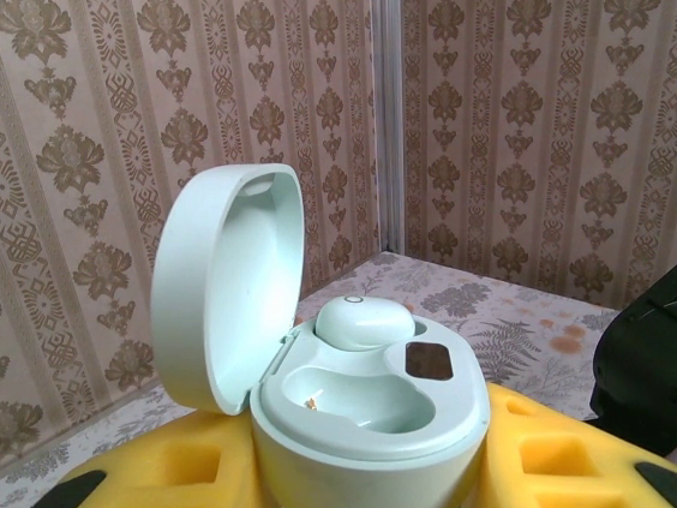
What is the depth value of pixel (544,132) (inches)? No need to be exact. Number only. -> 29
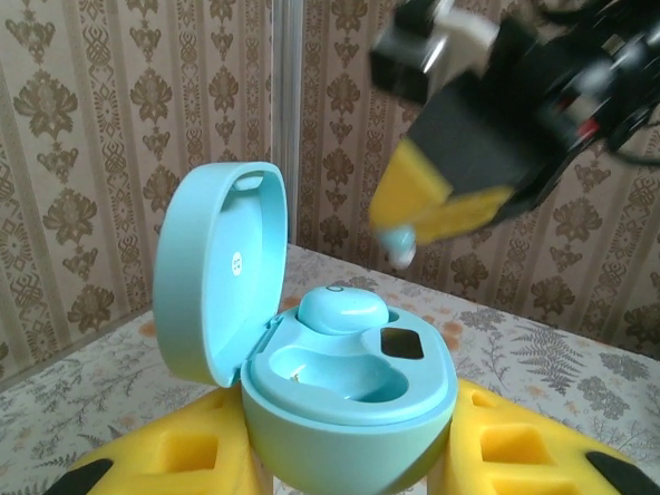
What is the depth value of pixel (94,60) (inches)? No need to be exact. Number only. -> 21
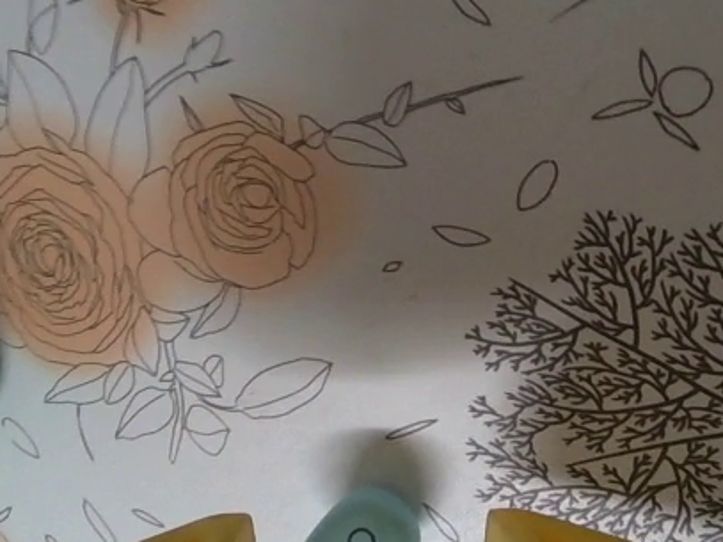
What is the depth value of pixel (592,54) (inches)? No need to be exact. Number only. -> 3
